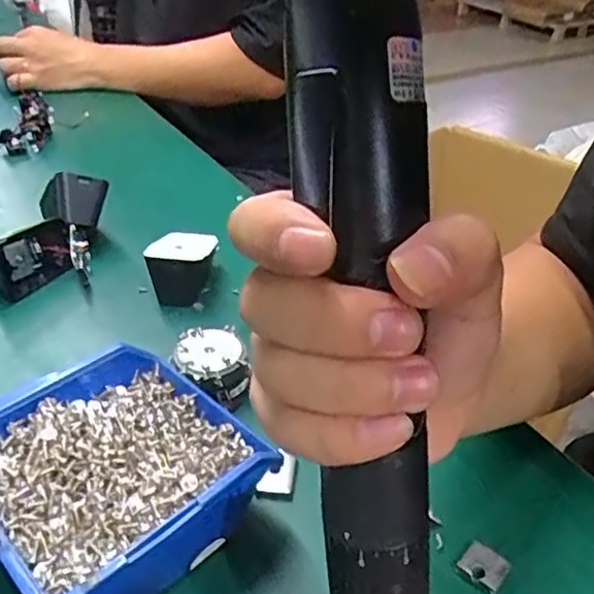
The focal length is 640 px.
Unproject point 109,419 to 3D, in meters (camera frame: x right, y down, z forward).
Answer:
(-0.094, 0.061, 0.321)

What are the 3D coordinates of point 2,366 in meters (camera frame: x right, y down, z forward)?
(-0.191, 0.045, 0.416)

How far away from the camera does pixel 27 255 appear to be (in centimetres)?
48.5

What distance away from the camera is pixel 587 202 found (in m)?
0.334

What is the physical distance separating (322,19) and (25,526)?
0.782 ft

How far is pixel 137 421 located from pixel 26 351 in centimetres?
15.1

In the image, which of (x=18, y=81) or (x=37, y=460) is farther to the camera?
(x=18, y=81)

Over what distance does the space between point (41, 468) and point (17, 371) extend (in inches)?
5.69

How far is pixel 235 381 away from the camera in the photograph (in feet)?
1.265

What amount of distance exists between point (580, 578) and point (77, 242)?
0.401 meters

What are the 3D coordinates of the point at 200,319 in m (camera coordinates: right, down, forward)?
(-0.071, 0.016, 0.468)

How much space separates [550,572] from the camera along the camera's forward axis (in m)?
0.311

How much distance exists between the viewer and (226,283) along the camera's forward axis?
1.621ft

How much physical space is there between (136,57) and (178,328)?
0.524 metres

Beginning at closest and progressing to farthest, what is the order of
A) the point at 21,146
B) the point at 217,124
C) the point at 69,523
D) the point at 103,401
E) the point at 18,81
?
the point at 69,523 < the point at 103,401 < the point at 21,146 < the point at 18,81 < the point at 217,124

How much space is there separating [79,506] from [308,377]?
0.543 ft

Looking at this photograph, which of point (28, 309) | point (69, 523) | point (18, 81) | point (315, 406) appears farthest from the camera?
point (18, 81)

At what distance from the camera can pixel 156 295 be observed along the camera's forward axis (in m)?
0.472

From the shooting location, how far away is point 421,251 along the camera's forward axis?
0.166 metres

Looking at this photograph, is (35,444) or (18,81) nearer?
(35,444)

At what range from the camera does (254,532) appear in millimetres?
321

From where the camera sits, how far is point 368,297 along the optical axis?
16.9 cm

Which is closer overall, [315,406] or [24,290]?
[315,406]
